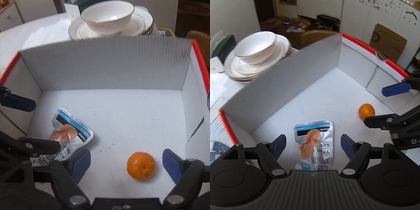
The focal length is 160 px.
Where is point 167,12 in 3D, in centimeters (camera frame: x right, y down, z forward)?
(46.3, -74.1, 109.0)

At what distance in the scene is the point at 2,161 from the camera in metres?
0.102

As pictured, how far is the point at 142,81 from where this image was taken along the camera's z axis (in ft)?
0.894

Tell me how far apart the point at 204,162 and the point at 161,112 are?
127 mm

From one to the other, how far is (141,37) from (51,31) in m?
0.389

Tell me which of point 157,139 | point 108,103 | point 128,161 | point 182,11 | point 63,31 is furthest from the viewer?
point 182,11

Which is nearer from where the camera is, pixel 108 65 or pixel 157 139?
pixel 157 139

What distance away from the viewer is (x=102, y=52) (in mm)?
236

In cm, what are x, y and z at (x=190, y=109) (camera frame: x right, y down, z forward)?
(12.0, 0.5, 21.2)

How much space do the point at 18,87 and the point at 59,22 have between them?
1.170 feet

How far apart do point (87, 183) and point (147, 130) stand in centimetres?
11.9

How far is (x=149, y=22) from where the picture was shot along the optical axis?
0.336m

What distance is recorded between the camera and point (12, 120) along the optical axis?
24.1cm

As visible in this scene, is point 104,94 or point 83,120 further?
point 104,94

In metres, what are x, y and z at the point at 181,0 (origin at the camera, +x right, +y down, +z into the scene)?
(1.225, -1.814, 2.186)

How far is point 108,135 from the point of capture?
0.250 m

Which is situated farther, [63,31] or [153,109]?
[63,31]

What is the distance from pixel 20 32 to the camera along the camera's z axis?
56.9 cm

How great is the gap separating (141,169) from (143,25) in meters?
0.313

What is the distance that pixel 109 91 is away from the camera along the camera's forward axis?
11.72 inches

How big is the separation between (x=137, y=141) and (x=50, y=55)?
0.634 ft

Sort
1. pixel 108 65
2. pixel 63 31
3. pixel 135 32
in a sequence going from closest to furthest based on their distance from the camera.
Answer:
pixel 108 65 → pixel 135 32 → pixel 63 31

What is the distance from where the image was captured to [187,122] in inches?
9.01
